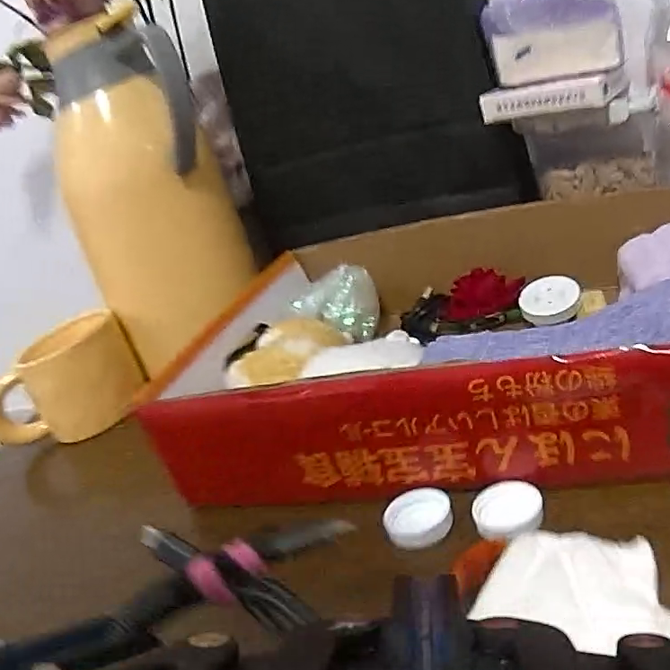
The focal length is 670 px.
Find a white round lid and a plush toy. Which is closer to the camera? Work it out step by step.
White round lid: pixel (552, 298), depth ≈ 41.1 cm
Plush toy: pixel (277, 355), depth ≈ 35.9 cm
Compare the depths: 35.9 < 41.1
Closer to the camera: plush toy
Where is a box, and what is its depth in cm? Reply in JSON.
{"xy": [617, 415], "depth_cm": 25.9}
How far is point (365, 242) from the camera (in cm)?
47.6
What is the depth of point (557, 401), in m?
0.260
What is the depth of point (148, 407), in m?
0.314
